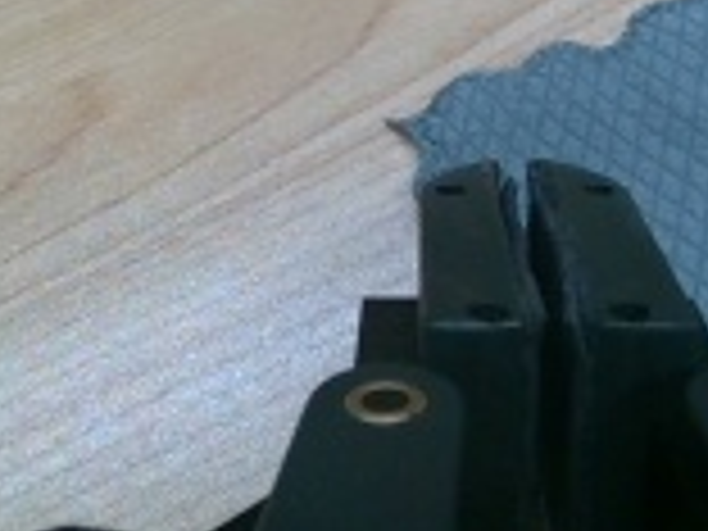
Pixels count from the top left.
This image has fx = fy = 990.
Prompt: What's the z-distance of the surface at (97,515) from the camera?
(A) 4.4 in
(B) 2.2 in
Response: (A) 4.4 in

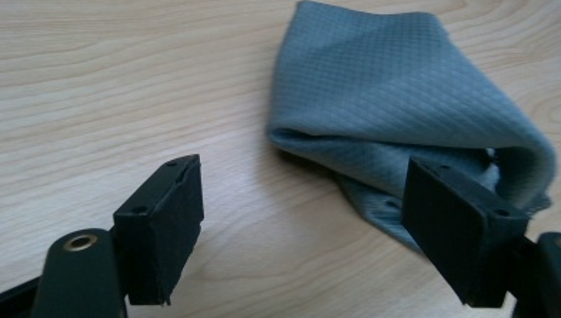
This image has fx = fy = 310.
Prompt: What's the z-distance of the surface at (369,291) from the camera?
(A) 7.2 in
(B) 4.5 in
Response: (B) 4.5 in

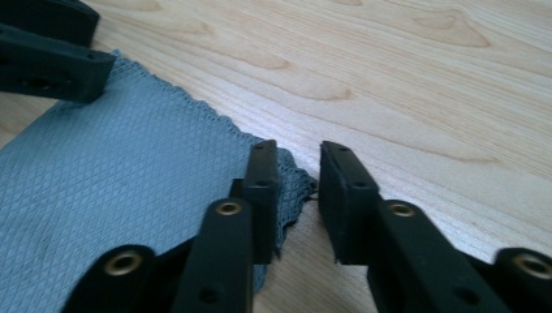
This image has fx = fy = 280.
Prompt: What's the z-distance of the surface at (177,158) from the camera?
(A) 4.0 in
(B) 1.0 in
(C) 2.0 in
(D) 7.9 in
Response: (A) 4.0 in

